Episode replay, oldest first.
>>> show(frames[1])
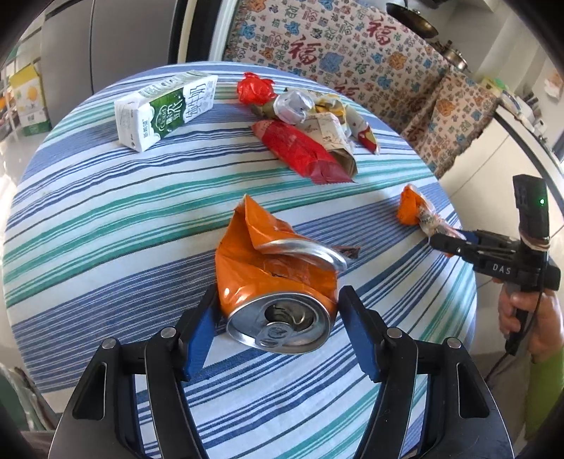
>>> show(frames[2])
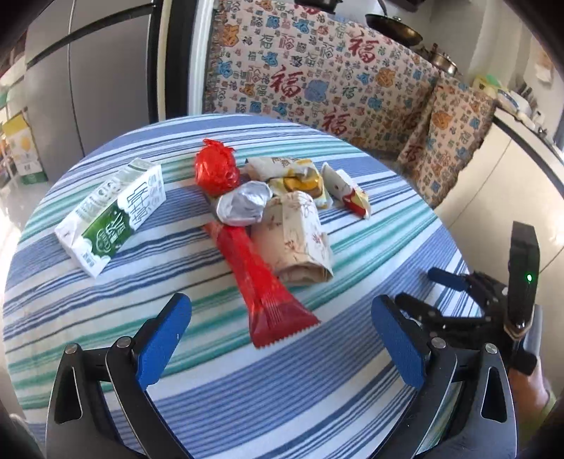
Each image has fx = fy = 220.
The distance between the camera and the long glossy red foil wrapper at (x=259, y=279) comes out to 135 mm.
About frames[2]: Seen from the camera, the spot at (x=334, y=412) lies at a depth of 114 mm.
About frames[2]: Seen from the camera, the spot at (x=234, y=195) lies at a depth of 160 mm.
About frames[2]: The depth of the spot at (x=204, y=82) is 592 mm.
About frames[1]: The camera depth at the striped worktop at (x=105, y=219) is 117 mm.
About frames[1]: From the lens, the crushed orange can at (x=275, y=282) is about 95 mm away.
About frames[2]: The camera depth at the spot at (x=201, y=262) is 172 mm.
